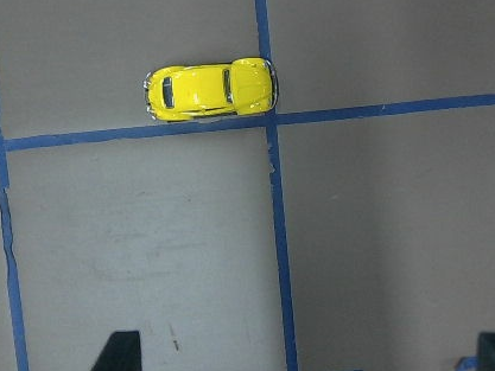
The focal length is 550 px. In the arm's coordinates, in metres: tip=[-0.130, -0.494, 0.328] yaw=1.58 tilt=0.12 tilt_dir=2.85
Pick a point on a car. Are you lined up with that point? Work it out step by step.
Car: pixel (239, 87)
Going straight down, the gripper lands at: (266, 212)
Offset right in the image ≈ -0.021 m
Offset up in the image ≈ 0.110 m
Image right, in the arm's axes = (cos(yaw), sin(yaw)) = (cos(1.58), sin(1.58)) = (-0.009, 1.000)
Image up, in the arm's axes = (-sin(yaw), cos(yaw)) = (-1.000, -0.009)
Move = offset right × image right + offset up × image up = -0.021 × (-0.009, 1.000) + 0.110 × (-1.000, -0.009) = (-0.110, -0.022) m
New position = tip + move = (-0.130, -0.494) + (-0.110, -0.022) = (-0.240, -0.516) m
Length of the move = √((-0.110)² + (-0.022)²) = 0.112 m
Lined up (within 0.02 m)? 0.112 ≥ 0.02, so no
